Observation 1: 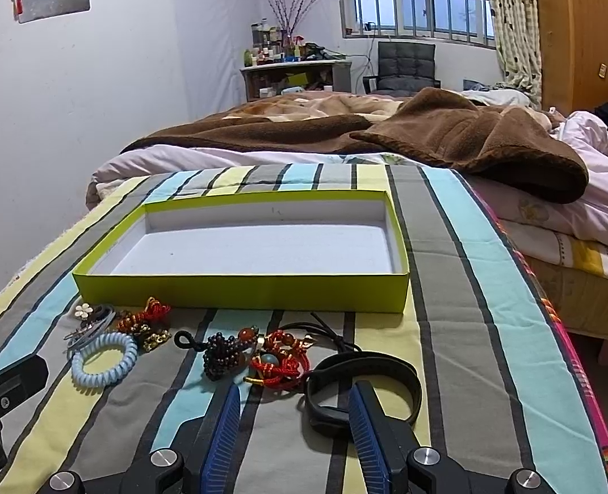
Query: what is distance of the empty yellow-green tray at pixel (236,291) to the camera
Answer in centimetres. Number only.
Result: 24.6
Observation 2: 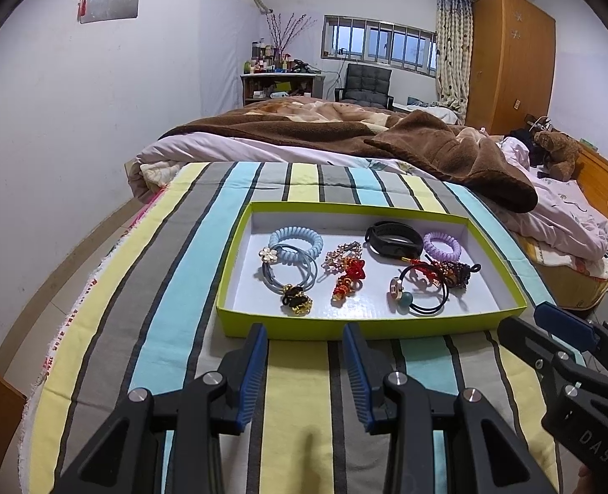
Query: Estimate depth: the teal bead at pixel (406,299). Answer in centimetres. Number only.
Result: 20.5
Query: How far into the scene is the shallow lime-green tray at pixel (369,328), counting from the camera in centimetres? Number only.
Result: 16.8
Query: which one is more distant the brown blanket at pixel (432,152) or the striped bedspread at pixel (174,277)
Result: brown blanket
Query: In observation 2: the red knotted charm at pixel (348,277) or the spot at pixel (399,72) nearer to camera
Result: red knotted charm at pixel (348,277)
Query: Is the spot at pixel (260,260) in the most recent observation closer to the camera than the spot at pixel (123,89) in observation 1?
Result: yep
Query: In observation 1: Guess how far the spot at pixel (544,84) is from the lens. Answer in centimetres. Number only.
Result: 180.3
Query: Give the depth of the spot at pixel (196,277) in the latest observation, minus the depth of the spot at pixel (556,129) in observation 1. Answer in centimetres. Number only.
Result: -70.3
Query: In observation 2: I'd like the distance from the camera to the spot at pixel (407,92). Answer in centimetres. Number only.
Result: 214.4
